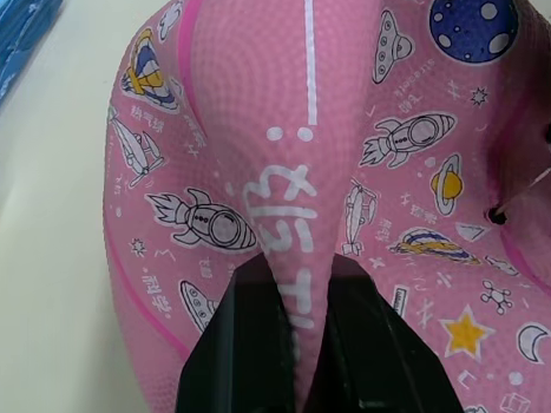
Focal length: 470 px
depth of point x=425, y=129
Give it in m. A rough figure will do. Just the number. 0.15
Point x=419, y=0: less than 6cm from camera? Nope
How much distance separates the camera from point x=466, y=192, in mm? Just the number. 152
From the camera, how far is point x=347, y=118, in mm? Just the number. 68
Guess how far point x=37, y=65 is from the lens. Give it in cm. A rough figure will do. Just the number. 38
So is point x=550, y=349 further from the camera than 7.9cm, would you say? Yep
